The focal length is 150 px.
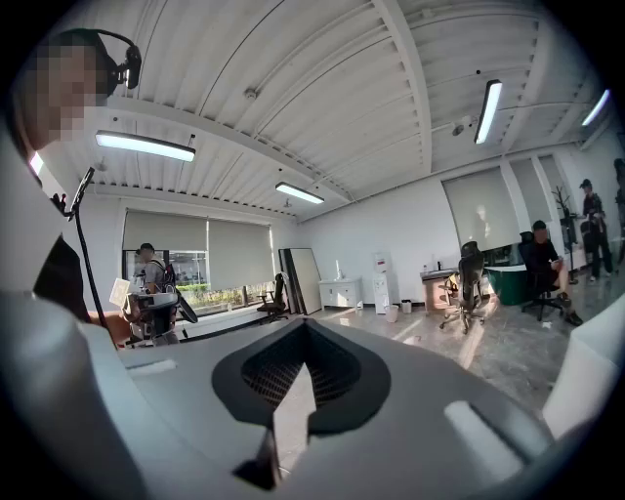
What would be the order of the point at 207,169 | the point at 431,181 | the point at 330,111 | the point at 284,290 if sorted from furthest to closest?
the point at 284,290 → the point at 431,181 → the point at 207,169 → the point at 330,111

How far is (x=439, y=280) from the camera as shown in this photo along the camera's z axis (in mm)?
2074

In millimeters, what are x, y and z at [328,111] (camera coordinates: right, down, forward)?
(243, -1601, 1389)

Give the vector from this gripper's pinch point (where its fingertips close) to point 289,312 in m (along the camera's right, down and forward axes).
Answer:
(-0.526, 1.823, 3.878)

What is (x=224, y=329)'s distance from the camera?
2.674m

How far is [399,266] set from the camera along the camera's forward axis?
10.126 ft

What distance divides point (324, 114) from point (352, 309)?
13.169ft

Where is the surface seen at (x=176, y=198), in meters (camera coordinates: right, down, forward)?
(-2.718, -0.981, 2.364)

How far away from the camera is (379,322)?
8.214 feet

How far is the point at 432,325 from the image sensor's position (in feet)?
5.946

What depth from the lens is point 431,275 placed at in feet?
7.198

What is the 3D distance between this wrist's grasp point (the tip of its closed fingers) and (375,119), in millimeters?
2385

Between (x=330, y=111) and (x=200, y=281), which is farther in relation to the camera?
(x=200, y=281)

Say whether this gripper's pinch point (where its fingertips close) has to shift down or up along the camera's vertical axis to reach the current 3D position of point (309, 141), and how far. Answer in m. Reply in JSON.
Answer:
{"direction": "up", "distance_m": 1.562}

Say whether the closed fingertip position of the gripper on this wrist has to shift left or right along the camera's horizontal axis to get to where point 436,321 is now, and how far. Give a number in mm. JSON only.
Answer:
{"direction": "right", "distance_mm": 2166}

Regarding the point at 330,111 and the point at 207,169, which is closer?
the point at 330,111

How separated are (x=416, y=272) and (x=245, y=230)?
4347mm

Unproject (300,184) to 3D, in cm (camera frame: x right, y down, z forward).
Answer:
(-17.1, -133.7, 302.7)

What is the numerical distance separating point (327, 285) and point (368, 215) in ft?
6.986

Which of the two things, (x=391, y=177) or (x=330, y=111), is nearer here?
(x=330, y=111)

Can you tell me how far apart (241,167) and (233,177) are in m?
0.325

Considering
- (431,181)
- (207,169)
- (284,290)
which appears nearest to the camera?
(207,169)

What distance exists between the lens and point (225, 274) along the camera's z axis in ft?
10.529

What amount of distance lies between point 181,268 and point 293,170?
301.6cm

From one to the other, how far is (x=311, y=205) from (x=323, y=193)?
28.87 inches

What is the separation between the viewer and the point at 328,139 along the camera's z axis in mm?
1846

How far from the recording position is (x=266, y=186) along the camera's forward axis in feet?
9.505
